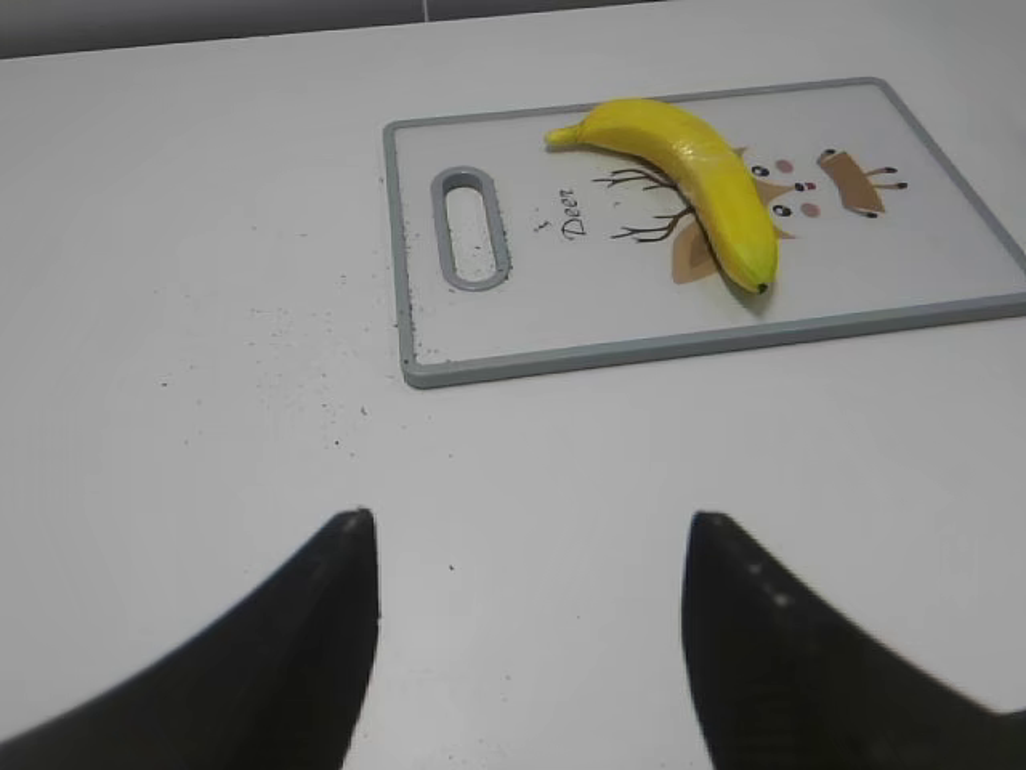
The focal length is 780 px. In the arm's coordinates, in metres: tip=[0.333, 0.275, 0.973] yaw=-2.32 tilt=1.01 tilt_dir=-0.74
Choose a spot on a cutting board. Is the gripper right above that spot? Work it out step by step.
Cutting board: pixel (529, 344)
Spot straight below the gripper: below the picture
Offset right in the picture ≈ 0.001 m
Offset up in the picture ≈ 0.218 m
Picture right, in the arm's axes = (cos(yaw), sin(yaw)) = (cos(-2.32), sin(-2.32)) = (-0.681, -0.732)
Picture up, in the arm's axes = (-sin(yaw), cos(yaw)) = (0.732, -0.681)
Move = offset right × picture right + offset up × picture up = 0.001 × (-0.681, -0.732) + 0.218 × (0.732, -0.681) = (0.159, -0.149) m
Goal = tip + move = (0.333, 0.275) + (0.159, -0.149) = (0.492, 0.126) m
Length of the move = √(0.159² + (-0.149)²) = 0.218 m
Lined up (within 0.02 m)? 0.218 ≥ 0.02, so no
